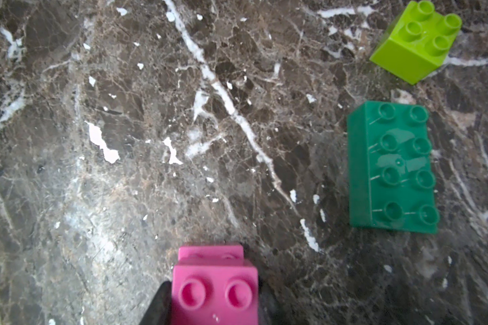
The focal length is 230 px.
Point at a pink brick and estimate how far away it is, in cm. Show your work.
Pixel: (213, 322)
Edge pixels: (172, 300), (257, 300)
Size in the image = 257 - 172 = 85 px
Physical size ≈ 3.1 cm
Distance from the camera = focal length × physical size / size in the image = 230 × 3.1 / 85 = 8.4 cm
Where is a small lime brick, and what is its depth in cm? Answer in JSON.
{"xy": [417, 41], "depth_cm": 13.2}
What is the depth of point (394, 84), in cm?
14.7
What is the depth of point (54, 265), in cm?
12.7
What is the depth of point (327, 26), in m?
0.157
